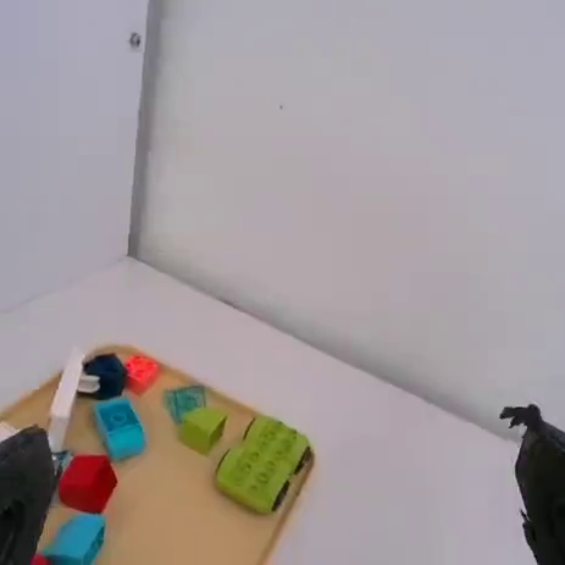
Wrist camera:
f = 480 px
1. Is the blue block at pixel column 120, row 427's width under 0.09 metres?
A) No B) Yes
B)
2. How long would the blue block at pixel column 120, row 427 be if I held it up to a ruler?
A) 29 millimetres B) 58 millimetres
B)
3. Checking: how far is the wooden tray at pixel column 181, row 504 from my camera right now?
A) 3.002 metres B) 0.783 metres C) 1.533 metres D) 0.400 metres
D)
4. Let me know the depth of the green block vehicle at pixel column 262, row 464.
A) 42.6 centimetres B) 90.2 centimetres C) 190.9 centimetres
A)
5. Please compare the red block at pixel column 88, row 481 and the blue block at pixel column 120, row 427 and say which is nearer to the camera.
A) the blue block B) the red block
B)
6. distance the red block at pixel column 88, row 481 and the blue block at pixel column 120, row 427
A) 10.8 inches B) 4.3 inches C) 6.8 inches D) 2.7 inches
D)
